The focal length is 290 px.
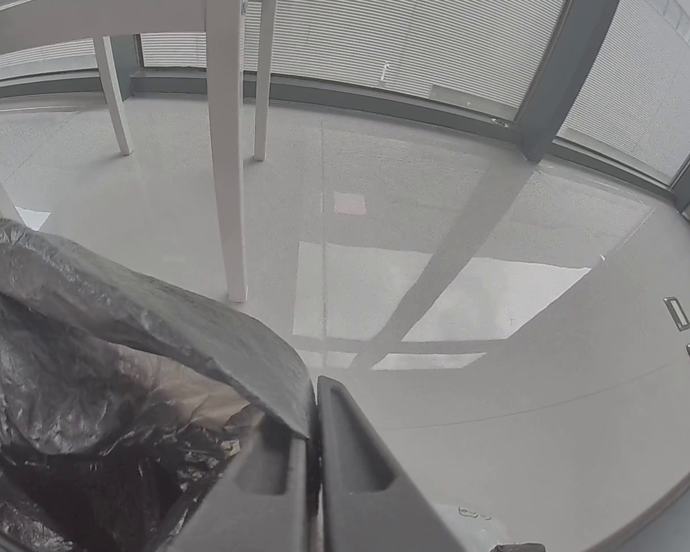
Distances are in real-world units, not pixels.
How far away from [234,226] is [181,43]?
0.880 meters

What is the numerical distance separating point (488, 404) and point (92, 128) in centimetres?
110.5

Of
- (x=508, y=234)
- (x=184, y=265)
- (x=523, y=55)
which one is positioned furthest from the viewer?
(x=523, y=55)

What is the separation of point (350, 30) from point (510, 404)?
1.020 meters

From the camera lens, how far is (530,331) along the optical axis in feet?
1.674

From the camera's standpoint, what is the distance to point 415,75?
857 mm

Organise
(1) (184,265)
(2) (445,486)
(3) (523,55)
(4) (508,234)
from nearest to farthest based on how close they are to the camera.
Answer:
(2) (445,486) → (1) (184,265) → (4) (508,234) → (3) (523,55)

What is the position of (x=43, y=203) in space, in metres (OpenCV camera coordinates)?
(-0.622, -0.125, 0.410)

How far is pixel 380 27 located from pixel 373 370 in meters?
0.945

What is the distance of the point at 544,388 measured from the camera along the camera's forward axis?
44.6 centimetres

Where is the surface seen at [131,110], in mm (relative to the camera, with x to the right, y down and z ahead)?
(-639, -480, 654)

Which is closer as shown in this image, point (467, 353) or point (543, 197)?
point (467, 353)

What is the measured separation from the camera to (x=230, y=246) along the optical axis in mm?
321

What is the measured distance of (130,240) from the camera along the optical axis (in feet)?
1.402

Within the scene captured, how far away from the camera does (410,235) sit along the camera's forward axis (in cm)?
58.7

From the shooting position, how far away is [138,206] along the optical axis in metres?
0.472

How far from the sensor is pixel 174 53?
0.693m

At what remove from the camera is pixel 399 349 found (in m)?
0.440

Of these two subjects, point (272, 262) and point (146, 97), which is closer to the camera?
point (272, 262)

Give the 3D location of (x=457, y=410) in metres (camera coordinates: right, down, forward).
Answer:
(0.160, 0.192, 0.401)

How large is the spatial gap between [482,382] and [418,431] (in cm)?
13.3

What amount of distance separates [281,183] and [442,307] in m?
0.400

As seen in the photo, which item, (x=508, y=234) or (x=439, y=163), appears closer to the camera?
(x=508, y=234)
